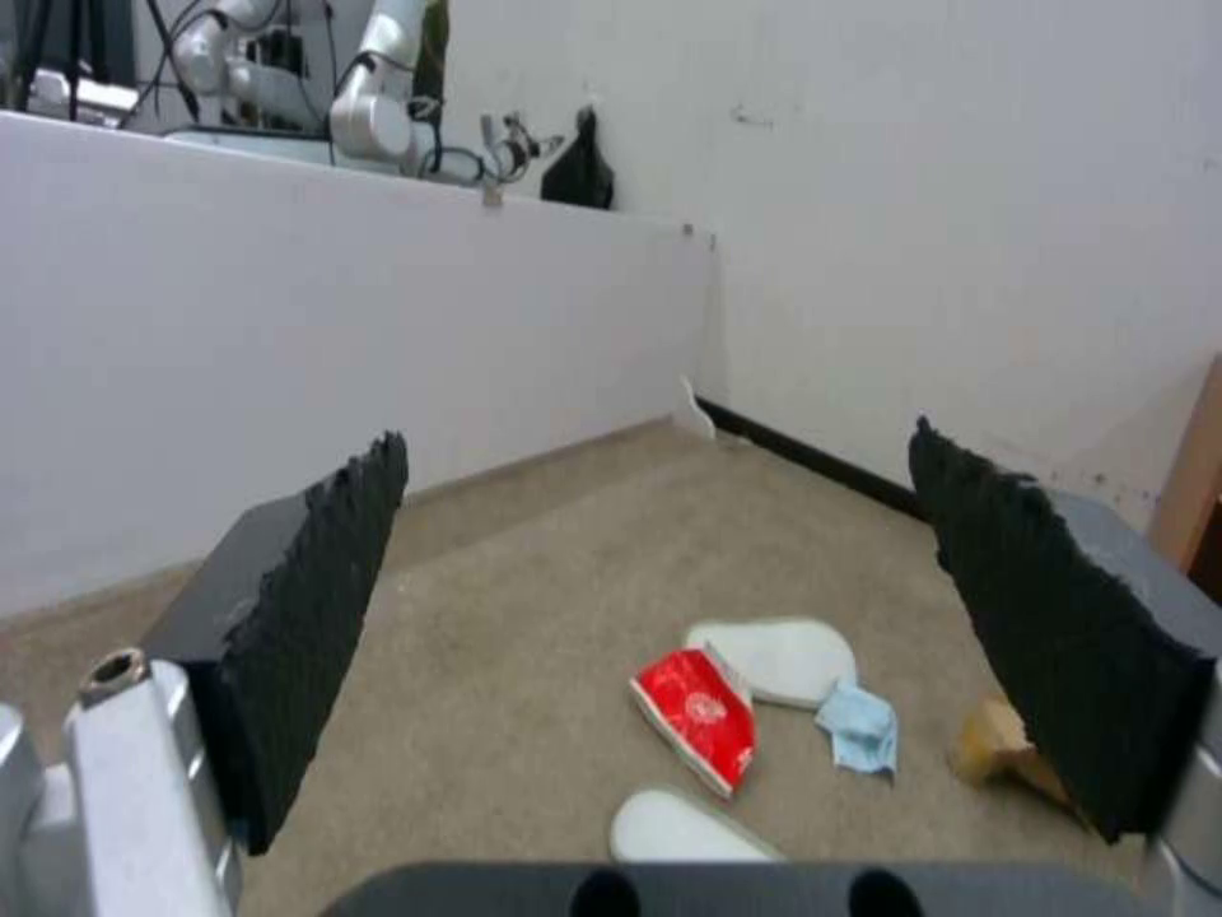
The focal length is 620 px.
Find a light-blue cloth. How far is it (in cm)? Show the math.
Location: (863, 724)
Opposite edges: (819, 726), (897, 728)
Span in pixels = √((897 − 819)² + (728 − 726)²) = 78 px
True span ≈ 9.7 cm
Depth = focal length × true span ÷ span in pixels = 620 × 9.7 ÷ 78 = 77.1 cm
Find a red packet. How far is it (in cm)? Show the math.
Location: (698, 702)
Opposite edges: (673, 744), (744, 683)
Span in pixels = √((744 − 673)² + (744 − 683)²) = 94 px
True span ≈ 10.5 cm
Depth = focal length × true span ÷ span in pixels = 620 × 10.5 ÷ 94 = 69.3 cm
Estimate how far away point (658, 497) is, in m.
1.32
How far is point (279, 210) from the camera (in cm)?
80.0
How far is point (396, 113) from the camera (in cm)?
116.8
